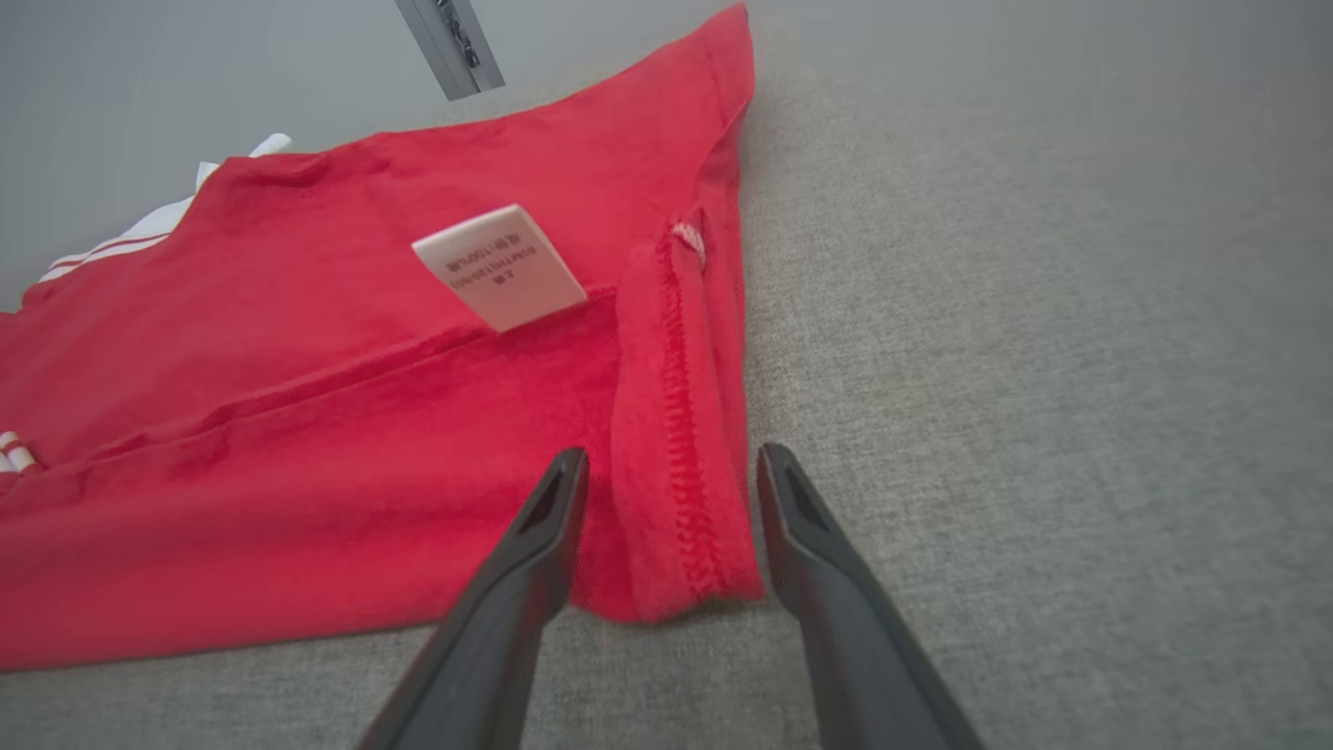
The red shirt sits 6 inches from the camera.
